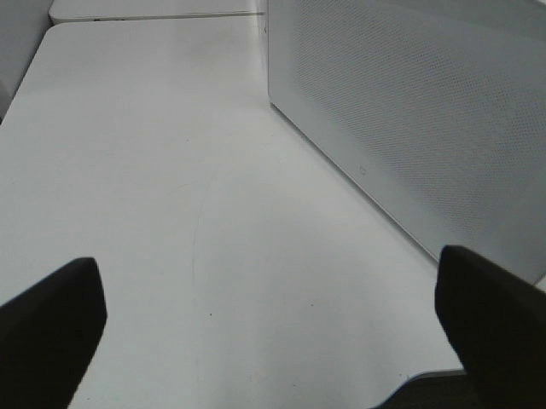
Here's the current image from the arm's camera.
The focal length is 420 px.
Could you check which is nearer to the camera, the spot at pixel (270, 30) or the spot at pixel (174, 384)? the spot at pixel (174, 384)
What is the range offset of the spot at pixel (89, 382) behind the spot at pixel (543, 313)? 10.2 inches
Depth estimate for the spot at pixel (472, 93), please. 11.2 inches
